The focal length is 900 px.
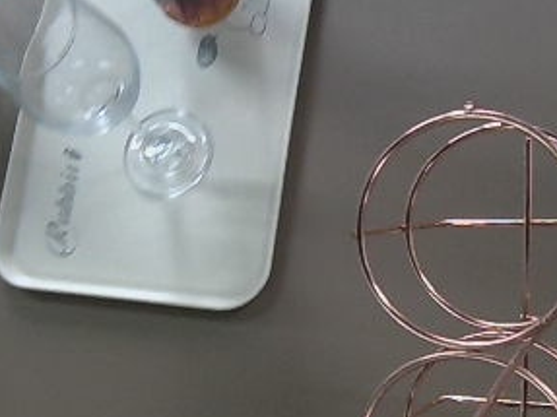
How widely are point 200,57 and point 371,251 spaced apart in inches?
8.20

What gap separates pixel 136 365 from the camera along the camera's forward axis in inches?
25.65

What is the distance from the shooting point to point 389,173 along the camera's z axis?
0.642 meters

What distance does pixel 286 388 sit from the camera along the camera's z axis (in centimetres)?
61.6

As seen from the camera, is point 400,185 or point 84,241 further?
point 84,241

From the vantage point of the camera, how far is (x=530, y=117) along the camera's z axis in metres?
0.626

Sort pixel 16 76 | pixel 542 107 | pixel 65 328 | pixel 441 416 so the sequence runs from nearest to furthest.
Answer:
pixel 16 76, pixel 441 416, pixel 542 107, pixel 65 328

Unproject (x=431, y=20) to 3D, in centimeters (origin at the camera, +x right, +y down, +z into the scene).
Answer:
(11.2, -13.6, 66.8)

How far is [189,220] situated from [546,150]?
0.853 ft

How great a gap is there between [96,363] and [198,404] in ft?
0.284

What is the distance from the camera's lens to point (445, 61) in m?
0.656

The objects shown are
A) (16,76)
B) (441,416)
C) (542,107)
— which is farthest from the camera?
(542,107)

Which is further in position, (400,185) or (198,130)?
(198,130)

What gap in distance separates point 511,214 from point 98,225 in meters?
0.306

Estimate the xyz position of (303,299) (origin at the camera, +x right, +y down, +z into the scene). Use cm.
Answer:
(1.8, 6.4, 63.2)

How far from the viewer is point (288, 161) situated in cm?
66.7

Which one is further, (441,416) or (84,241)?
(84,241)

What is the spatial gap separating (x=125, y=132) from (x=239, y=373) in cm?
21.2

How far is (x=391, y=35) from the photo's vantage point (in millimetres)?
674

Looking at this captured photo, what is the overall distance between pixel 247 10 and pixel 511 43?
203mm

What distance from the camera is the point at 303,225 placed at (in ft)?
2.129

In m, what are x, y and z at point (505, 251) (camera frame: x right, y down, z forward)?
(0.153, 0.029, 0.603)

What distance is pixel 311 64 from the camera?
2.247ft
